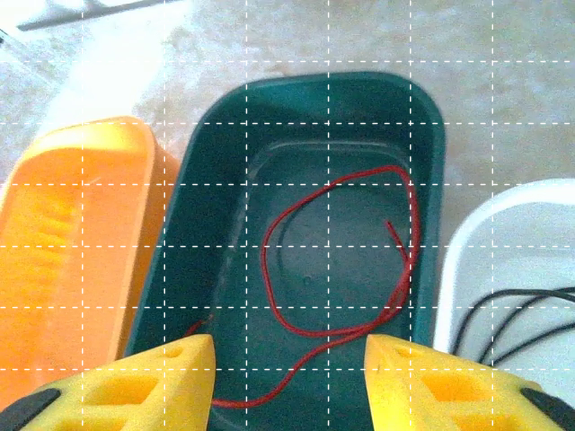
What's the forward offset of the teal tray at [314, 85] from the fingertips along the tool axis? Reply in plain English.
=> 172 mm forward.
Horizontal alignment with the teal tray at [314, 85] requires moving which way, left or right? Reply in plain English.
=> I'm going with right.
